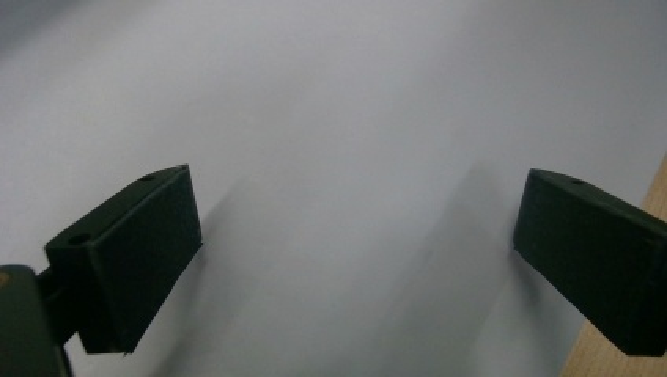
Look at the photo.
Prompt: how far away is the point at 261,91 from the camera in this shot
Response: 12.3 cm

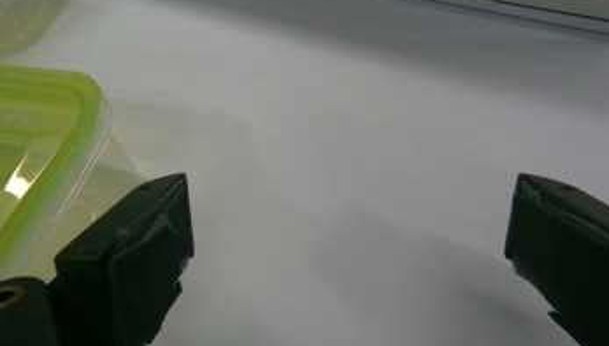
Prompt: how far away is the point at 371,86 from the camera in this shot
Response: 16.6 cm

